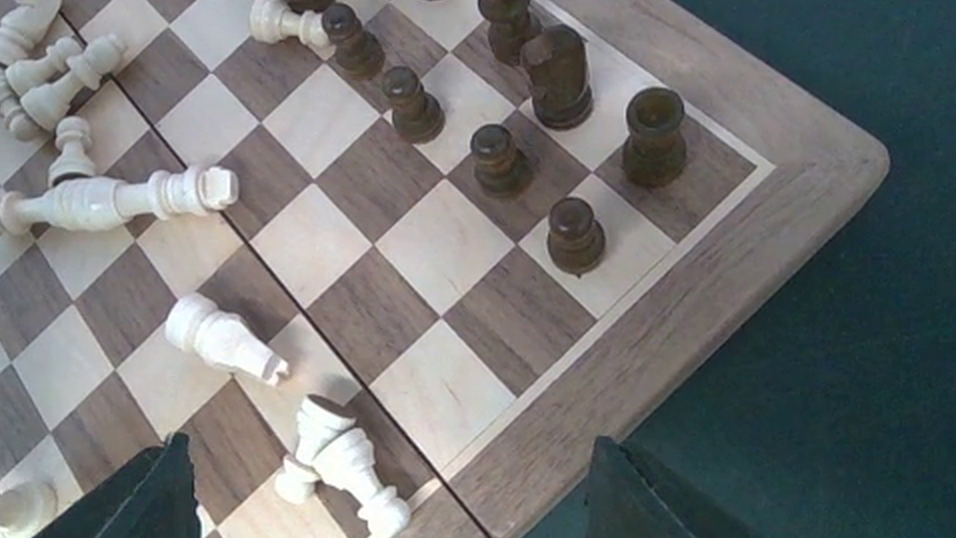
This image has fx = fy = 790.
Question: How far the fingers are from the board near (413, 293)?
(A) 1.5 cm
(B) 6.4 cm
(C) 3.1 cm
(D) 13.0 cm
Answer: (D) 13.0 cm

